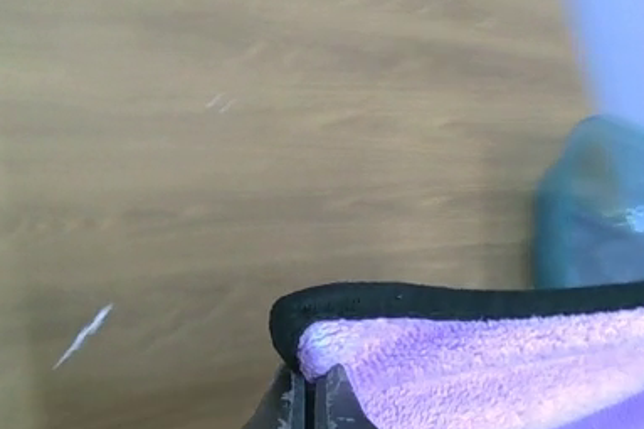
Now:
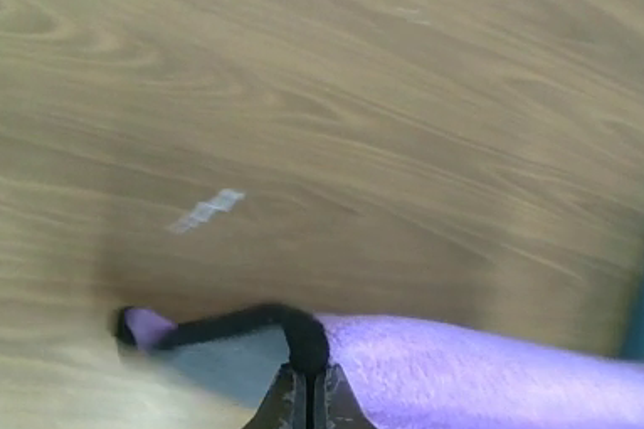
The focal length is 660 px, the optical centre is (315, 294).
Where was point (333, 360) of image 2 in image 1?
moved
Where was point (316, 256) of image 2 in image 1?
[203, 340]
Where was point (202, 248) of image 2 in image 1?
[91, 370]
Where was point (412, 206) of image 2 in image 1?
[280, 264]
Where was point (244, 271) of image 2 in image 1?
[138, 377]
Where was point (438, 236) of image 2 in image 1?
[314, 281]
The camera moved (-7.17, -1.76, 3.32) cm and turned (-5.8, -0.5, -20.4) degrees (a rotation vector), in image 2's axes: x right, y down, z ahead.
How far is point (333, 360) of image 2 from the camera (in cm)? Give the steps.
Same point in image 1: it moved, so can't triangulate
Depth ≈ 15.0 cm
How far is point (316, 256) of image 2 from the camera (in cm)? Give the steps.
Same point in image 1: (203, 340)
Lens distortion: small
With the camera's turn undone = (203, 340) rotated by (5.8, 0.5, 20.4) degrees = (211, 234)
Shift in x = 211 − 316 = -105 px
Pixels from centre = 211 − 315 = -104 px
Depth = (focal length × move right − pixels from centre × move ahead) ÷ shift = (660 × (-7.17) − (-104) × 3.32) ÷ (-105) = (-4732.2 − (-345.28)) ÷ (-105) = -4386.92 ÷ (-105) = 41.8 cm
